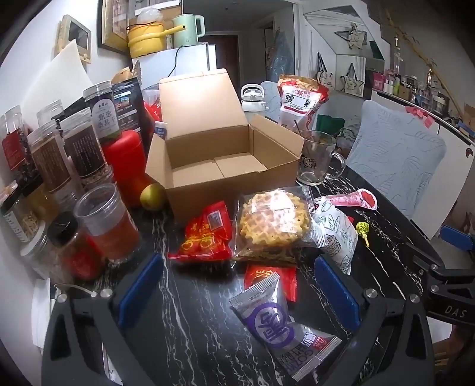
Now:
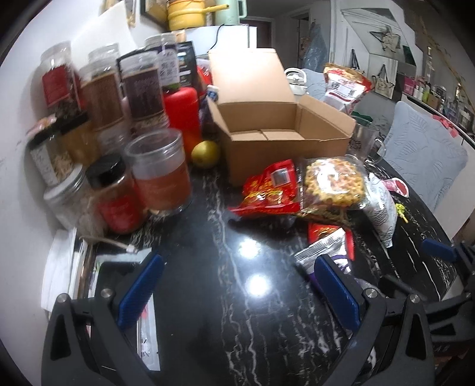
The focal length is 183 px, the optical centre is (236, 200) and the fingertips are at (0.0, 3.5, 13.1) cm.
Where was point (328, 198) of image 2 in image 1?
[261, 240]
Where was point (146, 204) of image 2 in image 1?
[102, 254]
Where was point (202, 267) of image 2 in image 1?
[149, 311]
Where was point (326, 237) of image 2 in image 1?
[259, 282]
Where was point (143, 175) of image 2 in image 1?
[91, 232]
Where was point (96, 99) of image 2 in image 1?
[44, 165]
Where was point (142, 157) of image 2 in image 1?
[87, 218]
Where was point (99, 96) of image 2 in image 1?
[45, 162]
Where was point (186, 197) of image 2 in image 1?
[136, 244]
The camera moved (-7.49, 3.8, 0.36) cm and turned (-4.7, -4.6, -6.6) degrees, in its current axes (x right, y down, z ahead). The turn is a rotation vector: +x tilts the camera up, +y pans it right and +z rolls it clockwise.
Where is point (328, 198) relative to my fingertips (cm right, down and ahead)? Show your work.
Match in image 1: (261, 240)
Lens distortion: too large to triangulate
Depth ≈ 21.1 cm
Right of the camera ≈ 11.6 cm
Down from the camera ≈ -0.3 cm
From the fingertips = (right, down, depth) − fingertips = (11.6, -0.3, 21.1) − (0.0, 3.5, 13.1) = (11.6, -3.8, 8.0) cm
Between the fingers? no
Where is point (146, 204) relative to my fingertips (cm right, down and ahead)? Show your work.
Match in image 1: (102, 254)
Lens distortion: too large to triangulate
Depth ≈ 25.5 cm
Right of the camera ≈ -13.9 cm
Down from the camera ≈ 0.6 cm
From the fingertips = (right, down, depth) − fingertips = (-13.9, 0.6, 25.5) − (0.0, 3.5, 13.1) = (-13.9, -2.9, 12.4) cm
Between the fingers? no
